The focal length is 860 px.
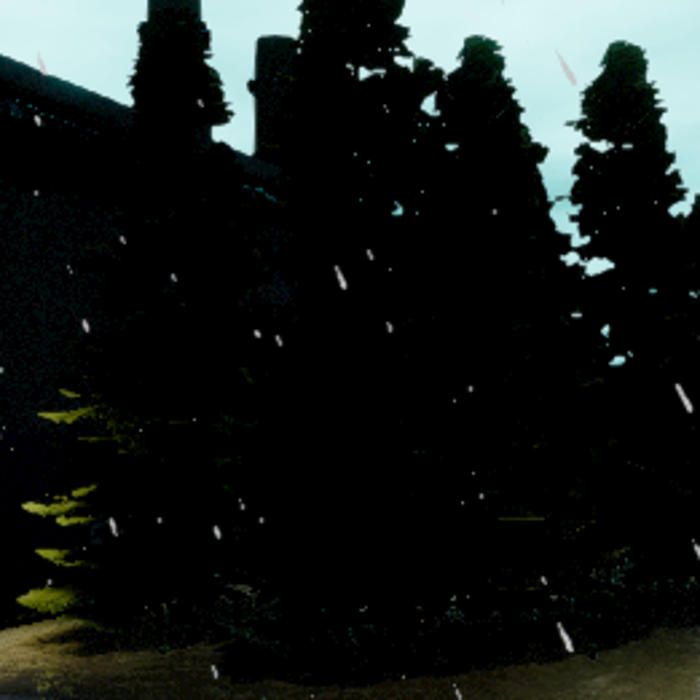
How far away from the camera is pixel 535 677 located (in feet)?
46.5

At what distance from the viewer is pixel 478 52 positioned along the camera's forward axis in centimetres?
1981

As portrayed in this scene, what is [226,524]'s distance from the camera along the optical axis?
23176 millimetres

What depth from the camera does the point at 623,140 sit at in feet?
68.7

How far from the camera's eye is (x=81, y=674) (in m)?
18.1

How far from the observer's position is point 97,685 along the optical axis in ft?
55.9

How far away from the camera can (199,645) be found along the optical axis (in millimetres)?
20009

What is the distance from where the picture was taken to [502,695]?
13.3 metres

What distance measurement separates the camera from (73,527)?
2776 cm
